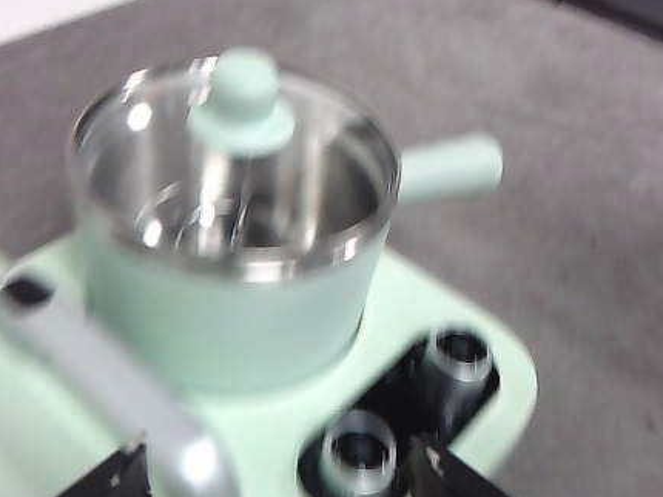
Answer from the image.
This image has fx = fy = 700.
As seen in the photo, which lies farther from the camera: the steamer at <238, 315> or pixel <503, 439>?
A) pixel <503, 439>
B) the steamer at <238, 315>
A)

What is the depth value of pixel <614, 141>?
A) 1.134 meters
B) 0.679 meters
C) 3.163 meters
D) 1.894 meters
B)

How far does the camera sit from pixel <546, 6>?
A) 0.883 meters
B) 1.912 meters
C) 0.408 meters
A)

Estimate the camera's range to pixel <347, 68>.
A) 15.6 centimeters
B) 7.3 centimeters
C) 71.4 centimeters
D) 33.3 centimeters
C)

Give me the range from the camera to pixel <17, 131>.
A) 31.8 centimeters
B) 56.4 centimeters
B)

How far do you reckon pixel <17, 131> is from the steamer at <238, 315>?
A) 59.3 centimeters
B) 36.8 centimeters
B)

